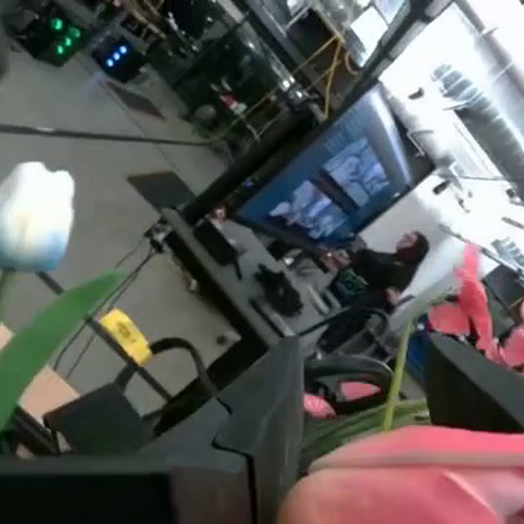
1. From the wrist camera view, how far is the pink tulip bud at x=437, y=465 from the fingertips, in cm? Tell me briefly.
5.3 cm.
